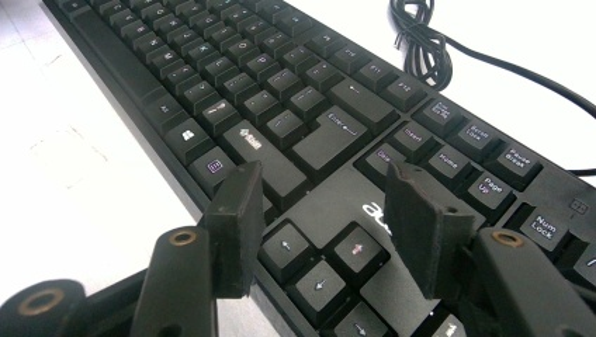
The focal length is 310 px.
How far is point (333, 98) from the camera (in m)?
0.157
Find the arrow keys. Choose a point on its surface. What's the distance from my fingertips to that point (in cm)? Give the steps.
Where the fingertips would meet: at (321, 185), depth ≈ 11.2 cm
Arrow keys: at (318, 270), depth ≈ 10.9 cm
Forward = object depth - fingertip depth = 10.9 - 11.2 = -0.3 cm
Right of the fingertips ≈ -0.1 cm
Down from the fingertips ≈ 3.0 cm
Straight-line distance = √(forward² + right² + down²) = √((-0.3)² + (-0.1)² + 3.0²) = 3.0 cm
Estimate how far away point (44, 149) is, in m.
0.168
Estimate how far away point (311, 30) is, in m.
0.190
